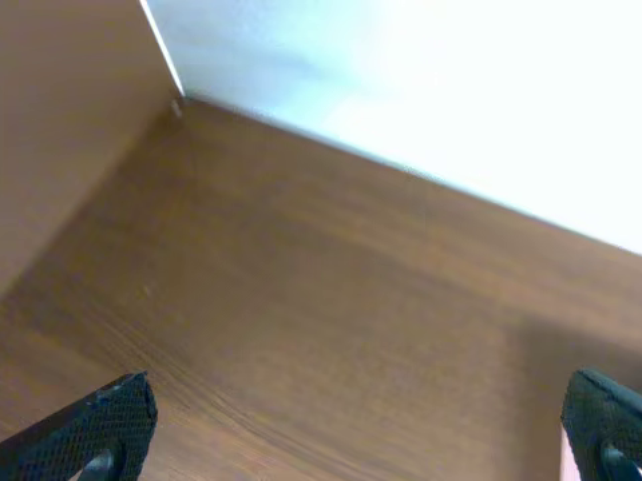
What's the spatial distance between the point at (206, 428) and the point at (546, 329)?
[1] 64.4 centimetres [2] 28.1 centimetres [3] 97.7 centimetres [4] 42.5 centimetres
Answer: 4
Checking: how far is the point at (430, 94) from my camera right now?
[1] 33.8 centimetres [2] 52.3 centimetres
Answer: 2
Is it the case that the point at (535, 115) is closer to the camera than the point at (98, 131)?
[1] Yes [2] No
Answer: 1
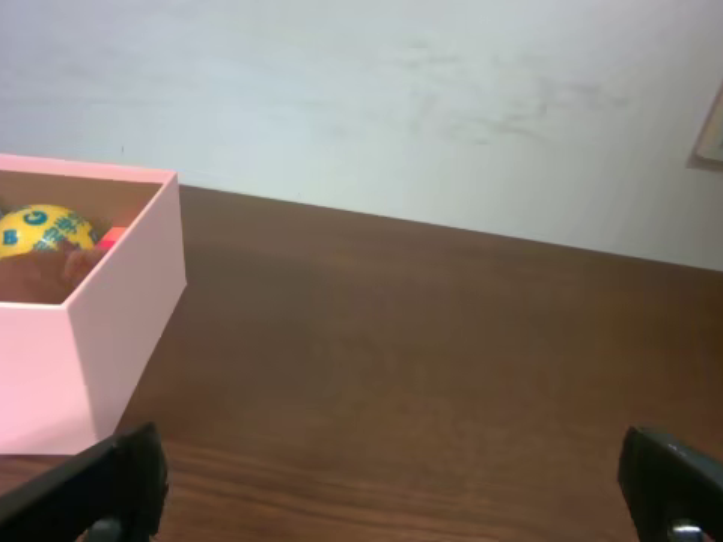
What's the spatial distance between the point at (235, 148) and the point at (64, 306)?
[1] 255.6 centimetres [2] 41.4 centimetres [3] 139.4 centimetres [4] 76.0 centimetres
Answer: 2
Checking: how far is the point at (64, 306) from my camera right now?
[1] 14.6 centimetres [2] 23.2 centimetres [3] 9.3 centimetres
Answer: 2
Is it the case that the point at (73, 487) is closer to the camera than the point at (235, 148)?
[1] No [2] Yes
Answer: 2
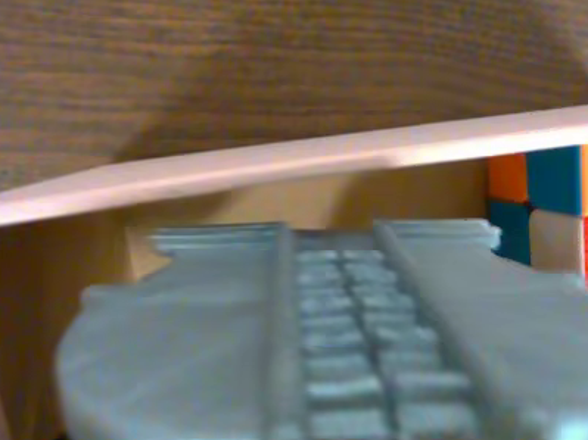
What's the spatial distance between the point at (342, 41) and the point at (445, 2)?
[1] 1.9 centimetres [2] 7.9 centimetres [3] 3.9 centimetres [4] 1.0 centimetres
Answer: 3
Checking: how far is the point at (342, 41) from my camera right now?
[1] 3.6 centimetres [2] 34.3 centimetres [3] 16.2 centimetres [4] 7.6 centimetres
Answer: 3
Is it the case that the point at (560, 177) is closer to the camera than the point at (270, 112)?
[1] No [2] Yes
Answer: 2
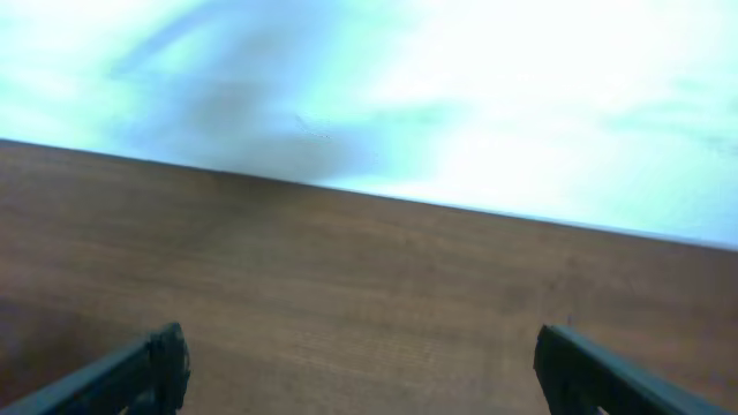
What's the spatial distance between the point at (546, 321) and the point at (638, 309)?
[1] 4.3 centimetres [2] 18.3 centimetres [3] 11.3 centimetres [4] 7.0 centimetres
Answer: 4
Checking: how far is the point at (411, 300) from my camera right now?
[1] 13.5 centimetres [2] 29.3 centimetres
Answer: 2
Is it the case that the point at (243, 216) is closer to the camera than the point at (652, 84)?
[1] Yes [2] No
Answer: 2
